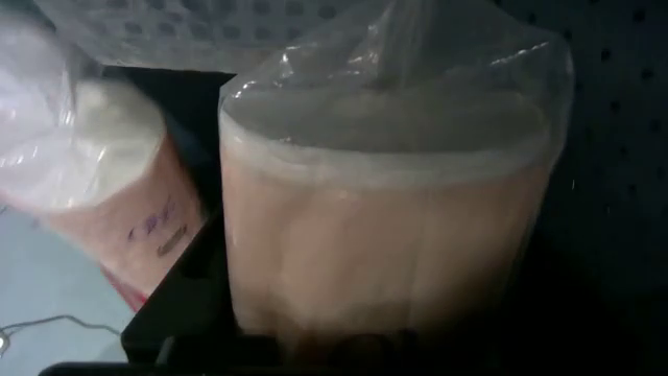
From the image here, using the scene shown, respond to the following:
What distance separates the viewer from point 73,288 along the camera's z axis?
1218 mm

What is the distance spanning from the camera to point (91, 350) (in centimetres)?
115.6

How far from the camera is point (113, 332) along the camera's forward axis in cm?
117.8

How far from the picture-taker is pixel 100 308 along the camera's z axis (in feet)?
3.937

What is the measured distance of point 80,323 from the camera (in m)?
1.183

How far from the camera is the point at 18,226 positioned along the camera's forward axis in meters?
1.278

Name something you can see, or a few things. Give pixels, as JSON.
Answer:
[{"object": "tissue pack", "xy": [386, 230]}]
